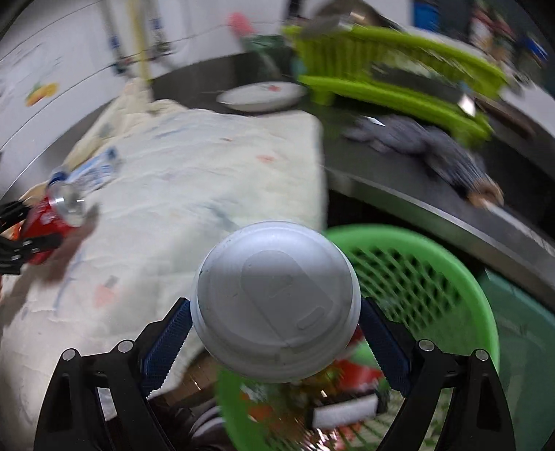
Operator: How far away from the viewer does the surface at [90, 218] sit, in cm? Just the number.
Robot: 23.9
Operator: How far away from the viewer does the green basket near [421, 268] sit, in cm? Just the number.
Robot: 21.7
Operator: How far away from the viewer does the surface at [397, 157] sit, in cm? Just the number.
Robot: 26.4
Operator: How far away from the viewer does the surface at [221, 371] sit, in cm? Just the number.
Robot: 14.6
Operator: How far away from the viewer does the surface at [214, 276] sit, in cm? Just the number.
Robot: 10.6
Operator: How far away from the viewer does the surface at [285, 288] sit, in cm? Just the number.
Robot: 10.1
